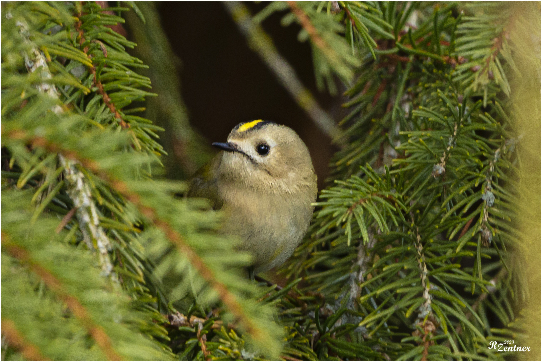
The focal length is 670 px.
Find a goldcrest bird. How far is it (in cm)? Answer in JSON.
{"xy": [261, 190], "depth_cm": 28.7}
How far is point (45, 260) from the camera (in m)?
0.172
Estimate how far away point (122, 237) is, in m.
0.209
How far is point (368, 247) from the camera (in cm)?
25.8
